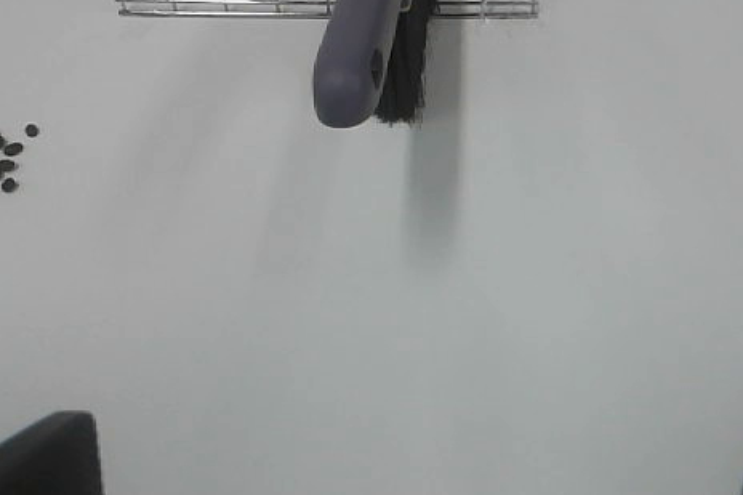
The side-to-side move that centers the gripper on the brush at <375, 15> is 16mm to the left.
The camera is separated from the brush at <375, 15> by 364mm.
